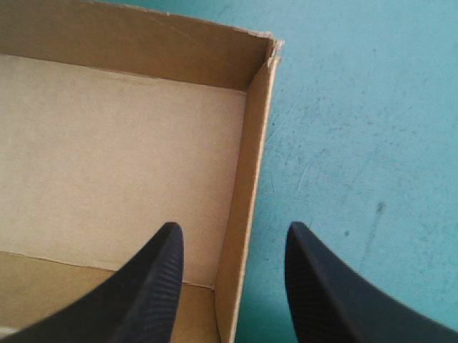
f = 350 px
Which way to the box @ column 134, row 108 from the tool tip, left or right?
Left, as far as I can tell.
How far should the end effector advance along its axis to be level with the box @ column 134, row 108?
Estimated 187mm.
